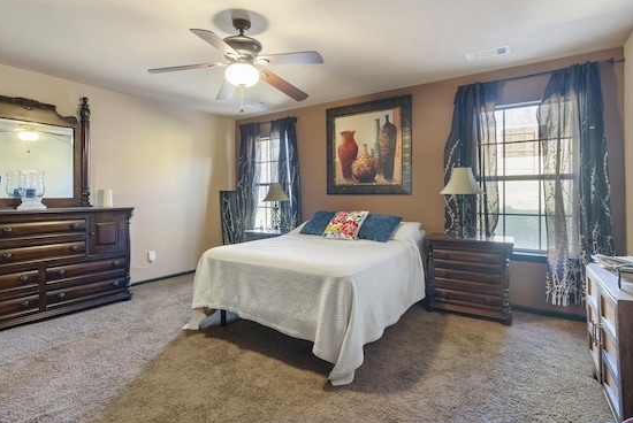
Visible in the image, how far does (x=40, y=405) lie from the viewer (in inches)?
71.3

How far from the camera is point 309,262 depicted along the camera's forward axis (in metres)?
2.34

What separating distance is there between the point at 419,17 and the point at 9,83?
151 inches

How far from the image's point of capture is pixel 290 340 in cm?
267

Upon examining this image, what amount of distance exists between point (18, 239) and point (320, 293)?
9.15 ft

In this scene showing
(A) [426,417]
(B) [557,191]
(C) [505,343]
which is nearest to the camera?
(A) [426,417]

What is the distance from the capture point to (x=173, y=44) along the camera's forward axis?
8.75ft

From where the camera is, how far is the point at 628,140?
9.19ft

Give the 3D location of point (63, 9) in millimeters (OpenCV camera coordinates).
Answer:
(-1703, -1362, 2129)

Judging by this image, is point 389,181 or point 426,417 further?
point 389,181

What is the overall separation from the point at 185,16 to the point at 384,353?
2781 millimetres

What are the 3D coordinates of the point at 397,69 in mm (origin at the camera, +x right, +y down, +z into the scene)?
(819, -1445, 3335)

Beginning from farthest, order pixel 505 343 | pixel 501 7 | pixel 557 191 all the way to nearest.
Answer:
pixel 557 191, pixel 505 343, pixel 501 7

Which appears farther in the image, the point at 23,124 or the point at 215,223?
the point at 215,223

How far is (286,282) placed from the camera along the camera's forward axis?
7.70 ft

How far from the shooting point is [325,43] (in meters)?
2.71

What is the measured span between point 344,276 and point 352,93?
2812mm

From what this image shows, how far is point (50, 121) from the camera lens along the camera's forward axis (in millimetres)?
3397

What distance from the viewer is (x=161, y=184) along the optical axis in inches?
177

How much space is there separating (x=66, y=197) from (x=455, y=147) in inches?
167

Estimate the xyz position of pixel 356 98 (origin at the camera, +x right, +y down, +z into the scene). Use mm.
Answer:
(511, -1478, 4266)

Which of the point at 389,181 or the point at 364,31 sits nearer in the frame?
the point at 364,31

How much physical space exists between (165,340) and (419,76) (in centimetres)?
352
